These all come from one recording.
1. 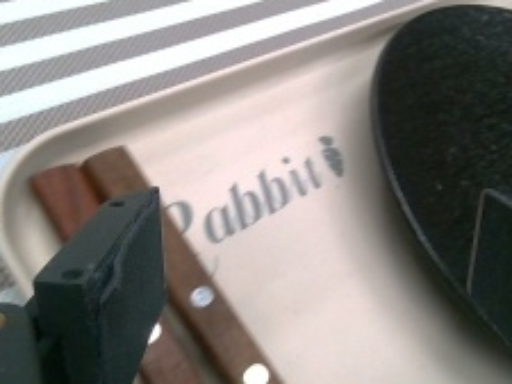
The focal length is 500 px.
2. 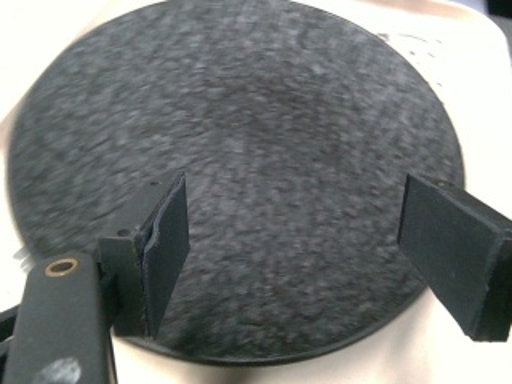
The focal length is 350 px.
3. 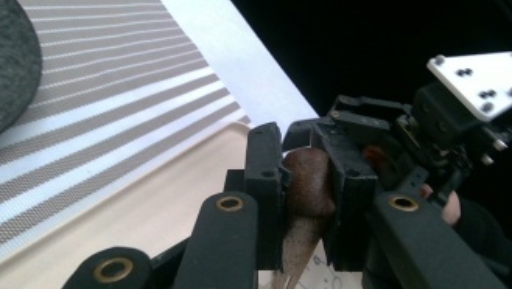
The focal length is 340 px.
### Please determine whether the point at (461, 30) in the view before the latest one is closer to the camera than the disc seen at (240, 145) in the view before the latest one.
no

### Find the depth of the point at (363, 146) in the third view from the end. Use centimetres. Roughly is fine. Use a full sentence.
The picture puts the point at (363, 146) in the third view from the end at a depth of 21cm.

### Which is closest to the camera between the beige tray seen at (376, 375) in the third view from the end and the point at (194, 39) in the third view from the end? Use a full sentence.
Looking at the beige tray seen at (376, 375) in the third view from the end and the point at (194, 39) in the third view from the end, what sits nearer the lens is the beige tray seen at (376, 375) in the third view from the end.

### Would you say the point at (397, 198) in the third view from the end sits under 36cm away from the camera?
yes

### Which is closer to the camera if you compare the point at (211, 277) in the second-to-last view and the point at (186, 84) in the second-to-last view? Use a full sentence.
Between the point at (186, 84) in the second-to-last view and the point at (211, 277) in the second-to-last view, the nearer to the camera turns out to be the point at (211, 277) in the second-to-last view.

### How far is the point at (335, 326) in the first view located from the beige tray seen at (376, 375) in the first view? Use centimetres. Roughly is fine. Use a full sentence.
The vector from the point at (335, 326) in the first view to the beige tray seen at (376, 375) in the first view has a length of 2cm.

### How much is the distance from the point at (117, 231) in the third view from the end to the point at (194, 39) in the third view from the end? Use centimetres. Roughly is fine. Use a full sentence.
The distance from the point at (117, 231) in the third view from the end to the point at (194, 39) in the third view from the end is 16cm.

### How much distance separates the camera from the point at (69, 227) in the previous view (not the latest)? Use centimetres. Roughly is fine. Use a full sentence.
Measured from the camera, the point at (69, 227) in the previous view (not the latest) is 14cm away.

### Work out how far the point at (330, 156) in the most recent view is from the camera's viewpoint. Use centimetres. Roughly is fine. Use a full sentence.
The point at (330, 156) in the most recent view has a depth from the camera of 9cm.

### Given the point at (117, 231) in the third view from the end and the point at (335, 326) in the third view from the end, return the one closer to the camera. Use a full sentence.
Between the point at (117, 231) in the third view from the end and the point at (335, 326) in the third view from the end, the one more in the foreground is the point at (117, 231) in the third view from the end.

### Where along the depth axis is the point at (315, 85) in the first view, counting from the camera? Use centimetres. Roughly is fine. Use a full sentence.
The camera sees the point at (315, 85) in the first view at a depth of 22cm.

